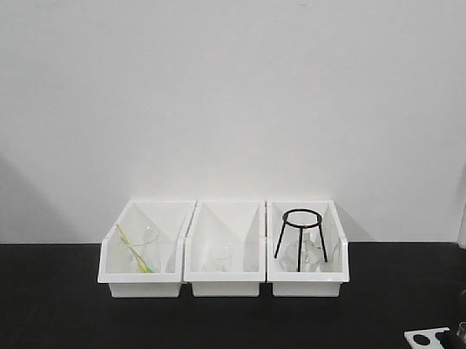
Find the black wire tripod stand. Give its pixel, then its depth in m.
(317, 224), 0.988 m
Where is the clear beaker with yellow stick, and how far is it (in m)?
(144, 249), 0.990 m
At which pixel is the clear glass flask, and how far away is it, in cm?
(312, 260), 92.0 cm
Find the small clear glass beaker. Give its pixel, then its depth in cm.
(220, 254), 97.0 cm
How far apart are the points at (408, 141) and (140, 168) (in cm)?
59.3
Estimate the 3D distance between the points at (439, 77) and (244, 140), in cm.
42.6
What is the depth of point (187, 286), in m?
0.829
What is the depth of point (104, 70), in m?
0.878
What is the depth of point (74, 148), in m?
0.946
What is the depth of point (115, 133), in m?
0.926
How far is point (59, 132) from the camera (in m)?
0.929
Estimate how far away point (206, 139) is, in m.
0.933
